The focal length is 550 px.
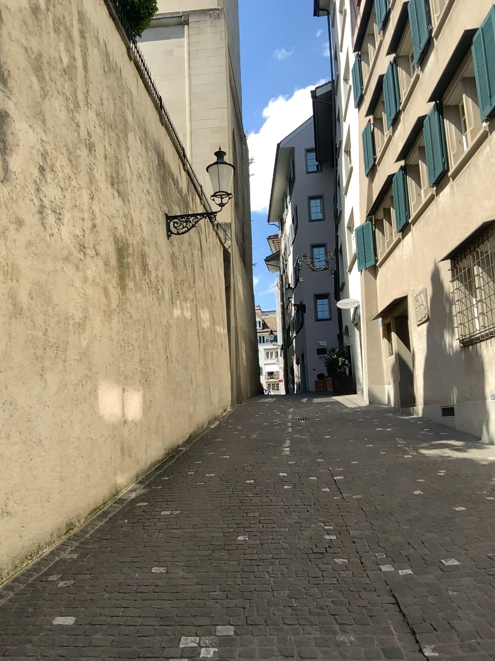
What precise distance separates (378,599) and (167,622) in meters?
1.25

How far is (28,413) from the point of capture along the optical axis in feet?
13.2

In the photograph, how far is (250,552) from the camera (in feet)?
13.4

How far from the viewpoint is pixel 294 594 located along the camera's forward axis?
3.38 metres

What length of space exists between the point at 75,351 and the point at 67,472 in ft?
3.43

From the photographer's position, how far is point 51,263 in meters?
4.59

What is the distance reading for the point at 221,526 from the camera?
15.3 feet

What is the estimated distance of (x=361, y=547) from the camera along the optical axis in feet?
13.5

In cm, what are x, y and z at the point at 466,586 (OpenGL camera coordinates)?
(133, -157, -336)

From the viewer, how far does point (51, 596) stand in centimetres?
337

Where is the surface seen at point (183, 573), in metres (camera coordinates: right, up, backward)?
(-0.44, -1.64, -3.70)

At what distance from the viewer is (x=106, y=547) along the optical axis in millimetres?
4195

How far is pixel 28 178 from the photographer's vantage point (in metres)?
4.28

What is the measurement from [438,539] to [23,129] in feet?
14.6

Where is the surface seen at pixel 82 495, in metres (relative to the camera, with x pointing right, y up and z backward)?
(-1.45, -1.46, -4.81)
